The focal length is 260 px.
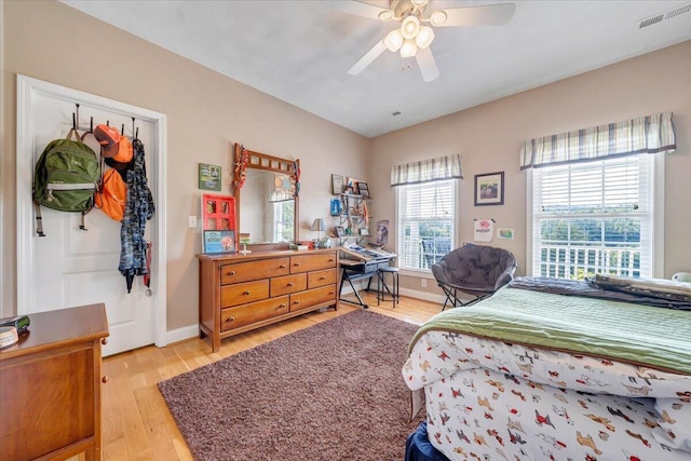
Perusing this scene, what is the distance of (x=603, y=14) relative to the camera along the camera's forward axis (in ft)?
6.43

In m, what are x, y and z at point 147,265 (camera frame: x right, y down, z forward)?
(-1.78, 0.31, 2.29)

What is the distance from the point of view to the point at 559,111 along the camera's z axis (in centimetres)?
282

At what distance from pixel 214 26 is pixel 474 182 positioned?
3.30m

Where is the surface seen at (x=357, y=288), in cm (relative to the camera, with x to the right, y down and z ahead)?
(22, 102, 449)

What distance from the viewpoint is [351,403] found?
1632 mm

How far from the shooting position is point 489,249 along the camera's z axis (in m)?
3.22

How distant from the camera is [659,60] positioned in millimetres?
2328

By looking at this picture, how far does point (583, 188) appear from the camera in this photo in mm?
2729

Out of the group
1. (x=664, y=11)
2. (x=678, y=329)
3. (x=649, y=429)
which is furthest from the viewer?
(x=664, y=11)

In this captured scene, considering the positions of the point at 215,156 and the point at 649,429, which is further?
the point at 215,156

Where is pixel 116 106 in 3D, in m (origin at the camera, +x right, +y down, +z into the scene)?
(-1.92, -1.04, 2.13)

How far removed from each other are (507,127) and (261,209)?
10.5 ft

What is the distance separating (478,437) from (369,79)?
122 inches

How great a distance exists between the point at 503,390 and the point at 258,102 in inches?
135

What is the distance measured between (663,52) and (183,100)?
4.49 metres

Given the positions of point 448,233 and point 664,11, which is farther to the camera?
point 448,233

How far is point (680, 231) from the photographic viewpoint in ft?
7.35

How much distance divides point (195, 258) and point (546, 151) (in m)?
3.96

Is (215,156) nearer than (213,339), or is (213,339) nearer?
(213,339)

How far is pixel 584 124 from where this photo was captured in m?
2.68

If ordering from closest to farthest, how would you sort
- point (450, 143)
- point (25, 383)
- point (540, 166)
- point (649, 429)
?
point (649, 429), point (25, 383), point (540, 166), point (450, 143)

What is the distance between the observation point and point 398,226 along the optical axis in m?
4.34
